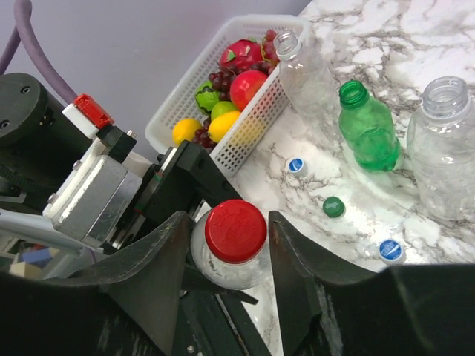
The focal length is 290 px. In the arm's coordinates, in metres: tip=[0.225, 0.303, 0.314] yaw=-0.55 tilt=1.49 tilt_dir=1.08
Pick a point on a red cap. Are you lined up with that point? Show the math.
Red cap: pixel (235, 229)
Going straight down, the gripper lands at: (365, 310)
Gap right in the picture ≈ 0.007 m (measured parallel to the ground, though from here the point appears left of the landing spot)
Gap up in the picture ≈ -0.010 m (measured parallel to the ground, though from here the point appears above the landing spot)
Picture right, in the arm's axes = (cos(yaw), sin(yaw)) = (cos(-0.55), sin(-0.55)) = (0.853, -0.523)
Picture up, in the arm's axes = (-sin(yaw), cos(yaw)) = (0.523, 0.853)
Move = gap right × picture right + gap up × picture up = 0.007 × (0.853, -0.523) + (-0.010) × (0.523, 0.853) = (0.001, -0.012) m
Goal = tip + move = (0.225, 0.303) + (0.001, -0.012) = (0.226, 0.291) m
Length of the move = √(0.001² + (-0.012)²) = 0.012 m
Lined up (within 0.02 m)? 0.012 < 0.02, so yes
